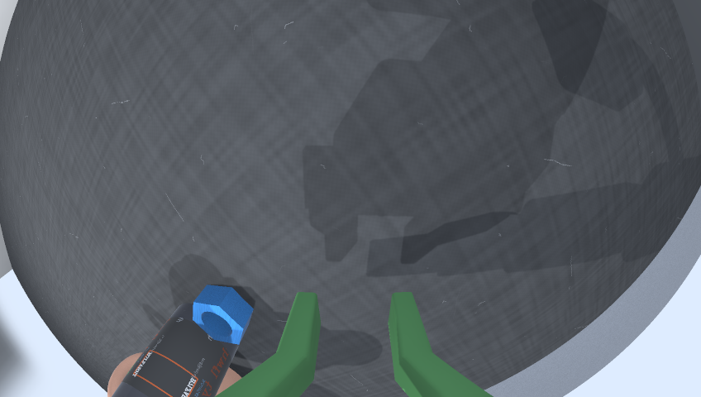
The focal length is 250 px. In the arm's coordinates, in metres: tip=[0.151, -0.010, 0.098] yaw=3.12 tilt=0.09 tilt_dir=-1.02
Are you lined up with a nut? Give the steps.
Nut: at (225, 308)
Going straight down, the gripper lands at: (357, 267)
Error right in the image ≈ -0.069 m
Error up in the image ≈ -0.022 m
Image right, in the arm's axes = (cos(yaw), sin(yaw)) = (cos(3.12), sin(3.12)) = (-1.000, 0.022)
Image up, in the arm's axes = (-sin(yaw), cos(yaw)) = (-0.022, -1.000)
Move = error right * image right + error up * image up = -0.069 * (-1.000, 0.022) + (-0.022) * (-0.022, -1.000) = (0.069, 0.020) m
Goal = tip + move = (0.151, -0.010) + (0.069, 0.020) = (0.220, 0.010) m
Distance to move = sqrt(0.069^2 + 0.020^2) = 0.072 m
Lined up (within 0.02 m)? 0.072 >= 0.02, so no
